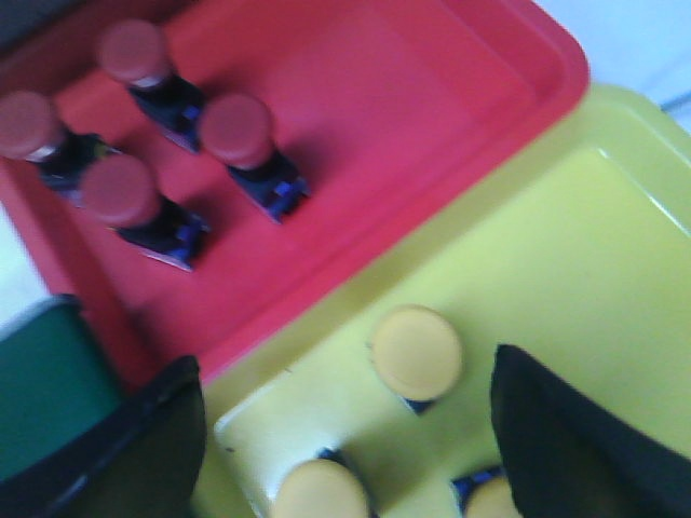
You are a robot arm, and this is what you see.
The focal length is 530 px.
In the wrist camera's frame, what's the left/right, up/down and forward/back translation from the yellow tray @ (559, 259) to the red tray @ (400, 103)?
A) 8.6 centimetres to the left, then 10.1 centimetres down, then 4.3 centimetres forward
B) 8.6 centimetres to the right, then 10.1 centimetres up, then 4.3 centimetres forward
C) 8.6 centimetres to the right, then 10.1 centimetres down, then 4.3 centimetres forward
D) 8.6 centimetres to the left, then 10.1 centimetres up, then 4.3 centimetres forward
D
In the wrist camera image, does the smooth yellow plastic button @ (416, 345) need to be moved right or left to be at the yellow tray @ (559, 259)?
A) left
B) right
B
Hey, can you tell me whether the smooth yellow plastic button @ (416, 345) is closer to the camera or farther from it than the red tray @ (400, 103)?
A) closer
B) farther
A
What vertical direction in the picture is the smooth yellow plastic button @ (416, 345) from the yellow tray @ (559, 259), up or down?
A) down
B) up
A
